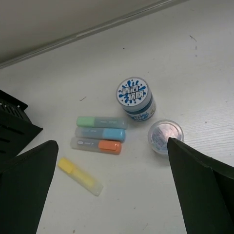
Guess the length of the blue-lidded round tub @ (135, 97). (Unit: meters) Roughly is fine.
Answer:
0.09 meters
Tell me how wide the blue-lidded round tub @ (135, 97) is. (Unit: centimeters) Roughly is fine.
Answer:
6 centimeters
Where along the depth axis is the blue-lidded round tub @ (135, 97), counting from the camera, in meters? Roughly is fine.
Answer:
0.34 meters
